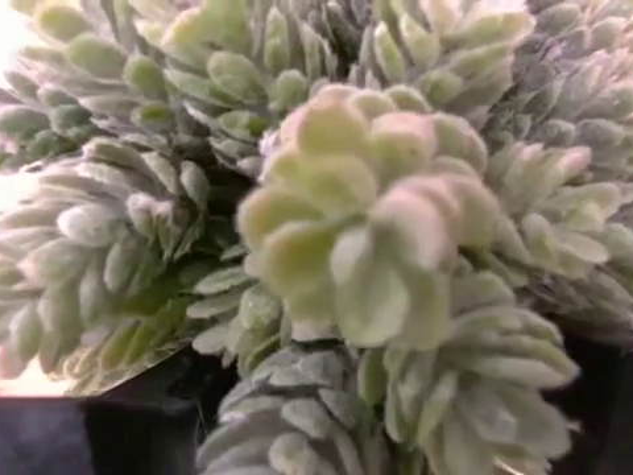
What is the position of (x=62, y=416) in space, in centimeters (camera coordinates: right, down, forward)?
(-2.1, 1.5, 3.5)

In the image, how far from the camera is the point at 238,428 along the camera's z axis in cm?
6.0

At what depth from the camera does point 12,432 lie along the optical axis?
1.37 inches

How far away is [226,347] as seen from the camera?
0.071 m

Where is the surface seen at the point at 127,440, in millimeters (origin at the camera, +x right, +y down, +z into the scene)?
(-17, 19, 39)

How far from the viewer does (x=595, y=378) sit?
0.058 m

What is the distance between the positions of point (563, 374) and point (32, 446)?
2.32 inches

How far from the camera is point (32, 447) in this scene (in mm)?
35

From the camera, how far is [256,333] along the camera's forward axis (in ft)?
0.226

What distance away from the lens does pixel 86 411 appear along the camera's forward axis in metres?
0.034

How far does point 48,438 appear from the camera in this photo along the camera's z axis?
3.5 centimetres

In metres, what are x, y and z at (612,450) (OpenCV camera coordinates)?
(0.039, 0.028, 0.055)

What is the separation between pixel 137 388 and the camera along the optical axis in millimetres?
61
